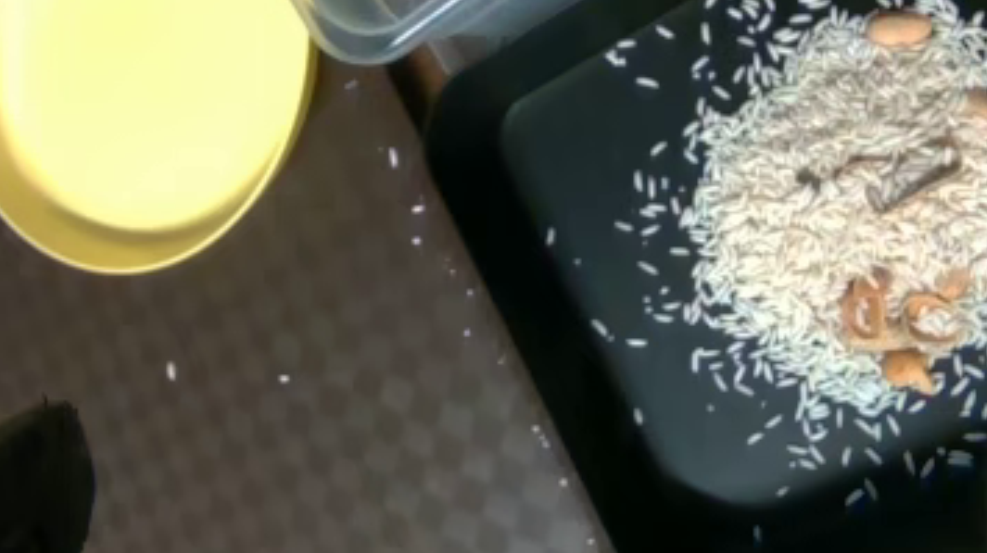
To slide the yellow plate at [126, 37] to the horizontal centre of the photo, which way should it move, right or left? right
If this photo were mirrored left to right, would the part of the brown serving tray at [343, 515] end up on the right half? yes
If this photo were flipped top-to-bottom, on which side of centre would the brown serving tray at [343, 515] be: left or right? left
